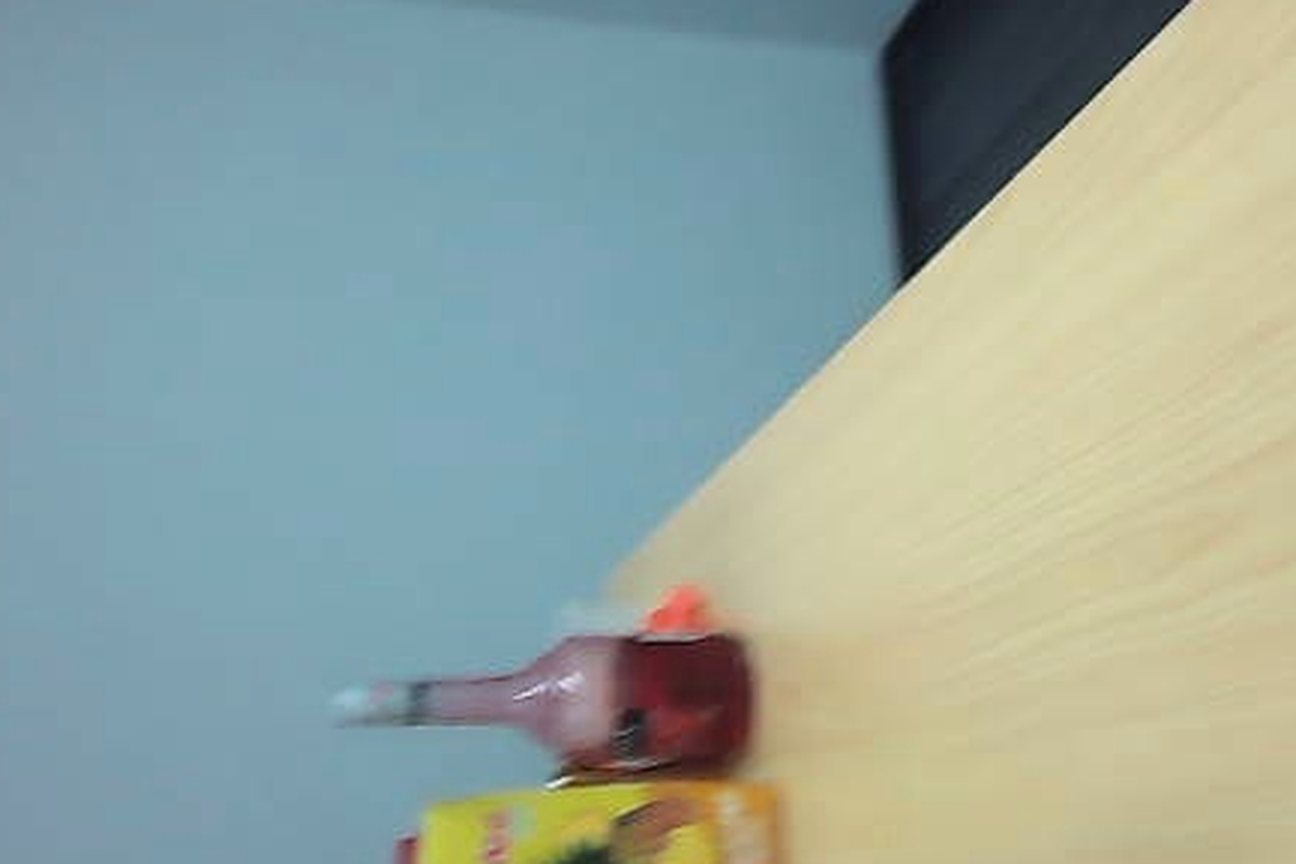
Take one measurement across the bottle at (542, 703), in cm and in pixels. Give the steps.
Physical span ≈ 28.4 cm
Opposite edges: (337, 703), (751, 703)
Span in the image = 751 - 337 = 414 px
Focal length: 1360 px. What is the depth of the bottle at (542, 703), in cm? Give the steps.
Distance from the camera = focal length * physical span / span in the image = 1360 * 28.4 / 414 = 93.3 cm
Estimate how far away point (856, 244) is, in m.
2.250
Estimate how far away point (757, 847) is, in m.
0.893
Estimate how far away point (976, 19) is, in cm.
215.8
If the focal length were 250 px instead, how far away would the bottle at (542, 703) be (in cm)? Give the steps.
Distance from the camera = focal length * physical span / span in the image = 250 * 28.4 / 414 = 17.1 cm
